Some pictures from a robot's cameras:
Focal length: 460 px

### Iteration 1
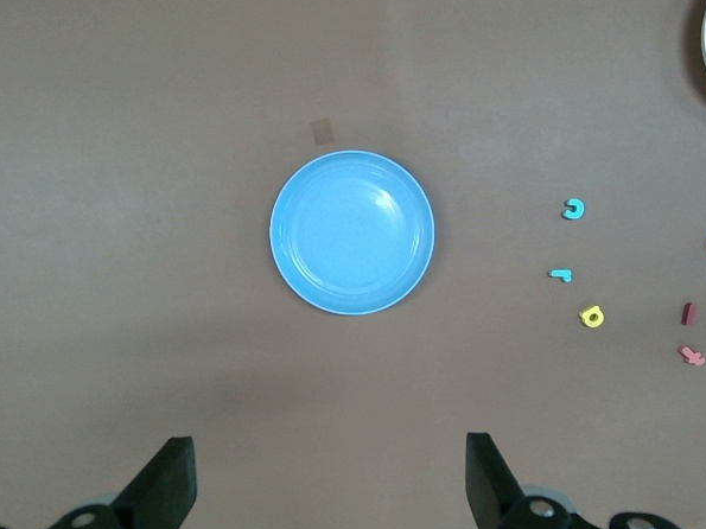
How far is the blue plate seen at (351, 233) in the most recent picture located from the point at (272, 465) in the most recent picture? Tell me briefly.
Roughly 0.33 m in a straight line.


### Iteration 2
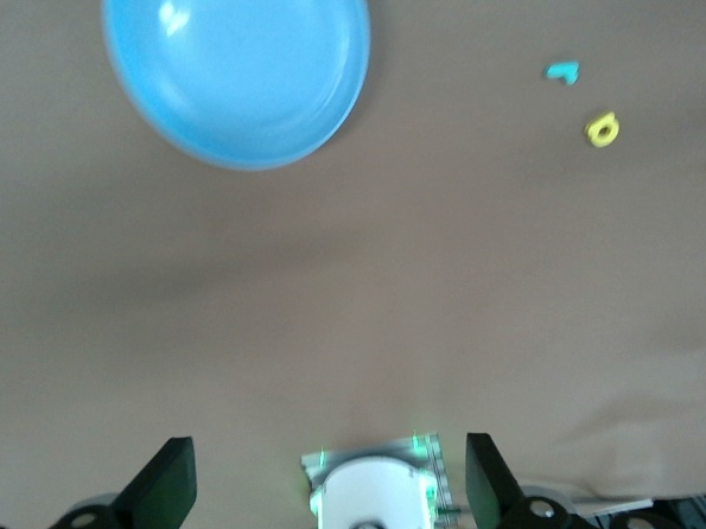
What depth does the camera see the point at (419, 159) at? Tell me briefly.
That's 0.43 m.

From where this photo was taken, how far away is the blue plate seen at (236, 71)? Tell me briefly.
I'd say 0.38 m.

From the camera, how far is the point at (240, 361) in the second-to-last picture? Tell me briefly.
It's about 0.60 m away.


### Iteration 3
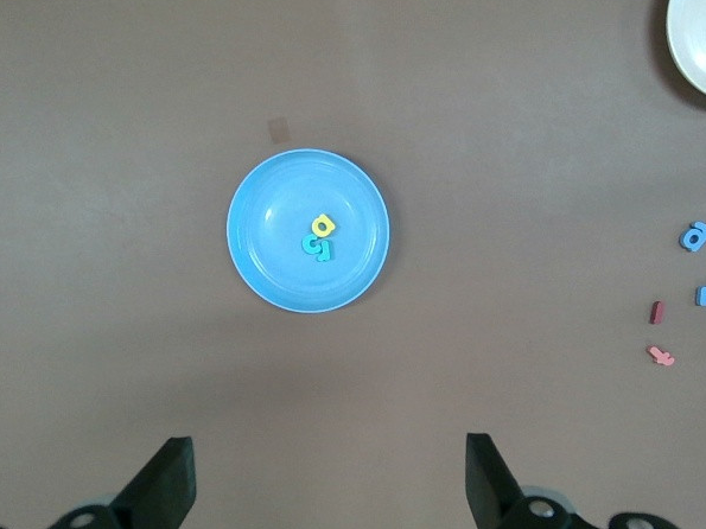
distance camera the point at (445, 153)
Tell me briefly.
Approximately 0.56 m.

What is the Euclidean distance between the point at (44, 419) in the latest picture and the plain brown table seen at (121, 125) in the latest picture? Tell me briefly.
I get 0.42 m.

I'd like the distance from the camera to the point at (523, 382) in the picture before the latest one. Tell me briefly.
I'd estimate 0.57 m.

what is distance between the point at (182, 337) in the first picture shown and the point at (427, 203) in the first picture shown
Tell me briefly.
Somewhere around 0.36 m.

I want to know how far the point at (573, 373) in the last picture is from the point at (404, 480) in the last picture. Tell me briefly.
They're about 0.26 m apart.

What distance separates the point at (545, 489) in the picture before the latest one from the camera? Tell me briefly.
About 0.69 m.

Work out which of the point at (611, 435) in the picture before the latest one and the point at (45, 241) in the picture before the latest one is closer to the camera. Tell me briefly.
That's the point at (45, 241) in the picture before the latest one.

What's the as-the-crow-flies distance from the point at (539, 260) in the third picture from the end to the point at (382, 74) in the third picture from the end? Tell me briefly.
Just about 0.30 m.

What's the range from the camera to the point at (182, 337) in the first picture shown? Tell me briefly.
Depth: 0.60 m.

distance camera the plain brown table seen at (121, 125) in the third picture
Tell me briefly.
0.58 m, roughly.

